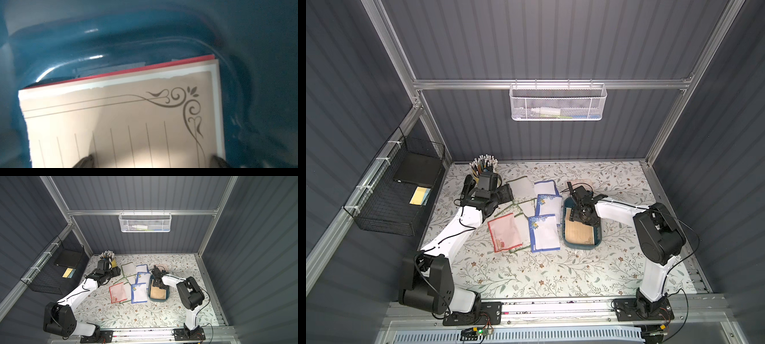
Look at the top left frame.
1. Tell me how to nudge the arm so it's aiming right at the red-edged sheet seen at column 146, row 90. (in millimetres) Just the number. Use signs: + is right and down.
[-5, -44]
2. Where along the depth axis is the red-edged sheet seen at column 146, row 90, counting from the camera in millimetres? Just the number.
91
